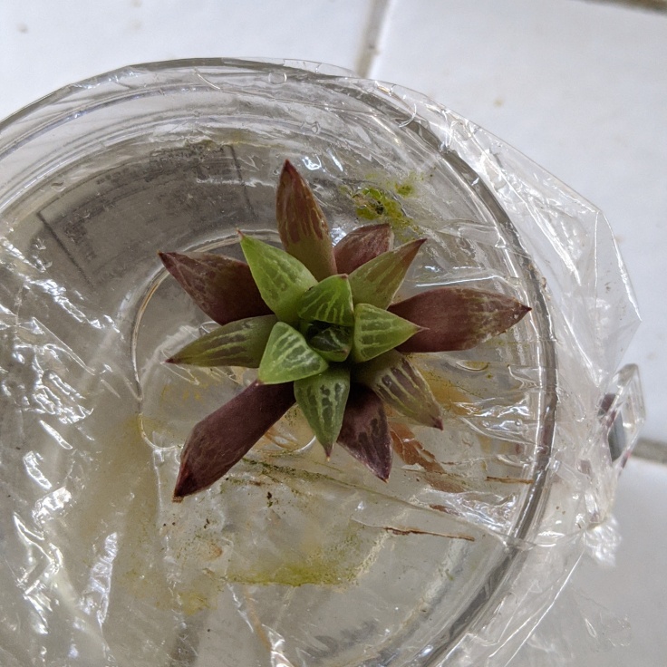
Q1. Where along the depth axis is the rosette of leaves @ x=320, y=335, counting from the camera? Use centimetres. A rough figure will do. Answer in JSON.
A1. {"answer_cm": 11}

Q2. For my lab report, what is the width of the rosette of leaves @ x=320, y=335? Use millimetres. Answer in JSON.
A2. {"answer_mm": 43}

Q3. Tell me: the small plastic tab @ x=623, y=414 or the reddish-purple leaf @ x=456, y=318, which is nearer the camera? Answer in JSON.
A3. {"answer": "reddish-purple leaf"}

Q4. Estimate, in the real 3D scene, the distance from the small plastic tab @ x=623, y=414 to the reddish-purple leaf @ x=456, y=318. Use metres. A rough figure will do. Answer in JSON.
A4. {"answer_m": 0.05}

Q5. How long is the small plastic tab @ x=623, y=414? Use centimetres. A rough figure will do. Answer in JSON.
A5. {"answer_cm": 2}

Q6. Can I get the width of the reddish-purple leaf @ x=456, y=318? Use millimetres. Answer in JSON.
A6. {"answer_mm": 7}

